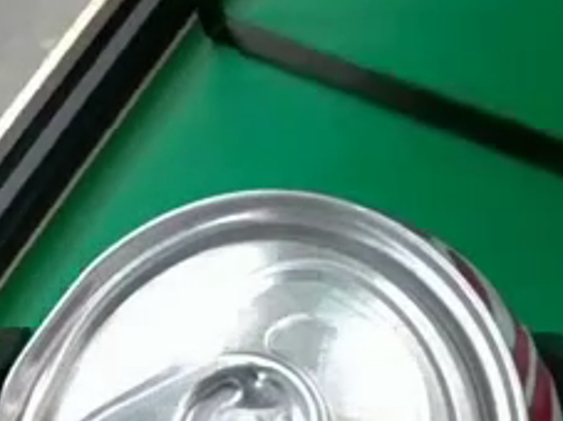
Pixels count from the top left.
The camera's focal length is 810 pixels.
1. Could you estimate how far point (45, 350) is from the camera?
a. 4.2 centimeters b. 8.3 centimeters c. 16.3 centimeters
b
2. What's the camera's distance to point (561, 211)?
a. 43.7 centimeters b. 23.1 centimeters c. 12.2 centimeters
b
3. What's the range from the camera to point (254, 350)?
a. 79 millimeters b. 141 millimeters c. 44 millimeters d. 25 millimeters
a
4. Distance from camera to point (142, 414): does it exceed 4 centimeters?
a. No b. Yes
b
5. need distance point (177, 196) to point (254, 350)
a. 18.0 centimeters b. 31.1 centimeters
a
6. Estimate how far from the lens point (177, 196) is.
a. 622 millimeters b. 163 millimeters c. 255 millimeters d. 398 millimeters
c
